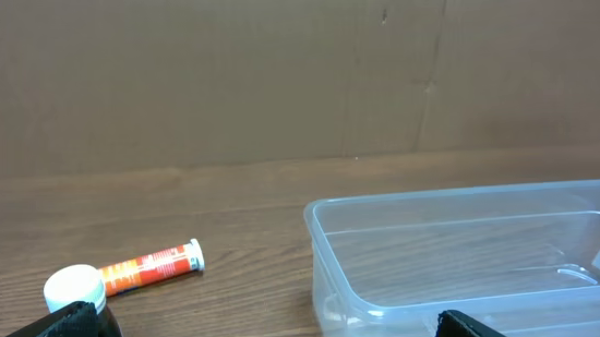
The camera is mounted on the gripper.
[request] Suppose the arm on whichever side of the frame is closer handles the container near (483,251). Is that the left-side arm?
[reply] no
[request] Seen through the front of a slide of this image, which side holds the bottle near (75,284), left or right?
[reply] left
